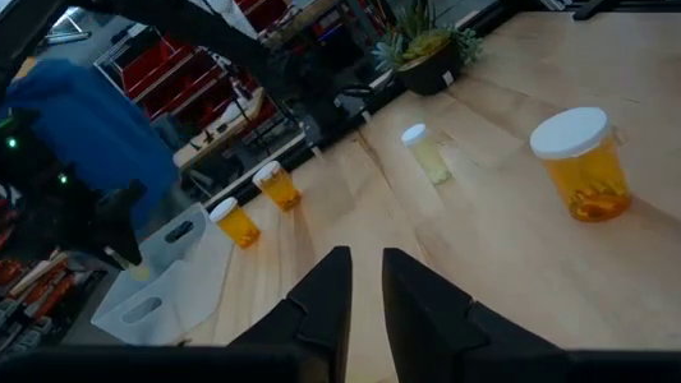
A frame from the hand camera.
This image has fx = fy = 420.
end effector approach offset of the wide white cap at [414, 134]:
0.306 m
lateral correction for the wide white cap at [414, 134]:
right
